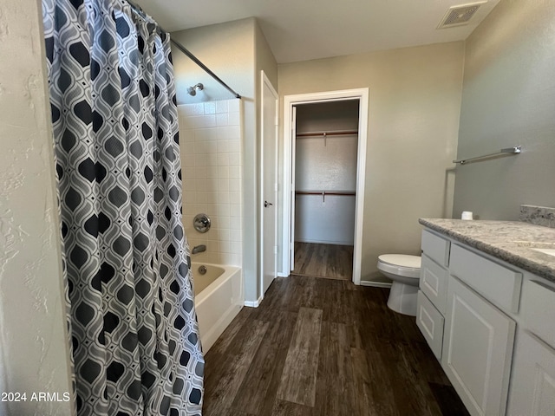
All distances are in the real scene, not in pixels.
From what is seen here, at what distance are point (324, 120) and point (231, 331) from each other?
335 centimetres

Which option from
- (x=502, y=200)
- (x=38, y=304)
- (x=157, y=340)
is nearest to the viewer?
(x=38, y=304)

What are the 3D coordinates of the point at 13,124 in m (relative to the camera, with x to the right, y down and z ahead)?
(-0.50, -0.16, 0.41)

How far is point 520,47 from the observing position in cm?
136

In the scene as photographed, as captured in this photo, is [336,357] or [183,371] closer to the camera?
[183,371]

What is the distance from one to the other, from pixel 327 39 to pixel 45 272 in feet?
7.86

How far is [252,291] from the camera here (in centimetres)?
190

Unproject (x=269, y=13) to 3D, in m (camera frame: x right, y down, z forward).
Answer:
(-0.06, -1.47, 1.65)

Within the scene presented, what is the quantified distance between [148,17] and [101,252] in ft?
3.16

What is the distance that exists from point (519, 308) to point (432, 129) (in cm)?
192

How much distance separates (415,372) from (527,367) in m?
0.81

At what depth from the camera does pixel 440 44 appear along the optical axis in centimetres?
200

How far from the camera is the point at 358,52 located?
2.14m

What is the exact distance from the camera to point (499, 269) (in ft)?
2.40

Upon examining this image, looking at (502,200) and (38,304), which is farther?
(502,200)

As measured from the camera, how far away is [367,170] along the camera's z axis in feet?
7.38

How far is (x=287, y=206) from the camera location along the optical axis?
8.07ft

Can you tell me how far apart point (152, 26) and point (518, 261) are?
1583mm

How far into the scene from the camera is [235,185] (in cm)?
182

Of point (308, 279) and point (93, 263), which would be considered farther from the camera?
point (308, 279)

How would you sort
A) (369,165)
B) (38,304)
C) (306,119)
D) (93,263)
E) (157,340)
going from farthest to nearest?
1. (306,119)
2. (369,165)
3. (157,340)
4. (93,263)
5. (38,304)

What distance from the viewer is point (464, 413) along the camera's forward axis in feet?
3.36

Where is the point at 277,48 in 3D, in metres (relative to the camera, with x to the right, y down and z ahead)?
(0.00, -1.53, 2.10)
